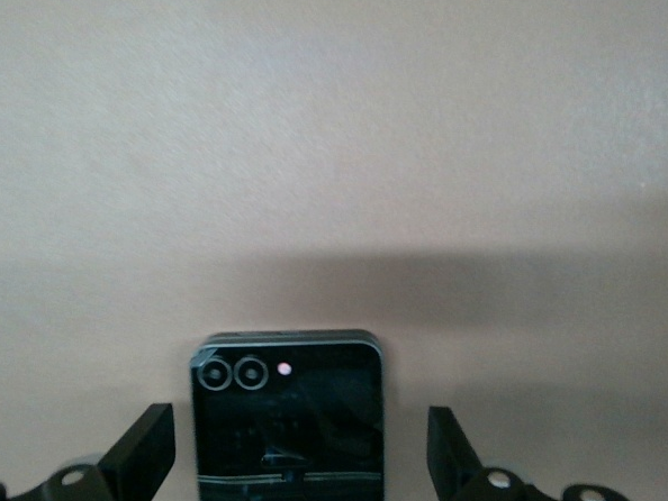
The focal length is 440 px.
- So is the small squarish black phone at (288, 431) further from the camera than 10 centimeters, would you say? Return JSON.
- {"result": true}
